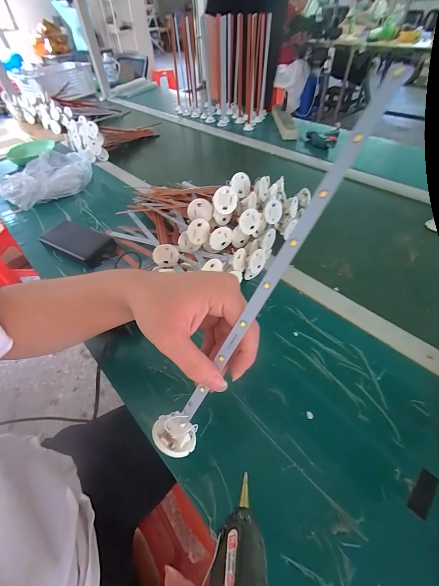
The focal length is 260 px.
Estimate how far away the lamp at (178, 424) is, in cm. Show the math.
Edge pixels: (390, 70), (167, 455)
Physical size ≈ 30.8 cm
Apparent size = √((390 − 167)² + (455 − 70)²) = 445 px
Distance = focal length × physical size ÷ apparent size = 260 × 30.8 ÷ 445 = 18.0 cm
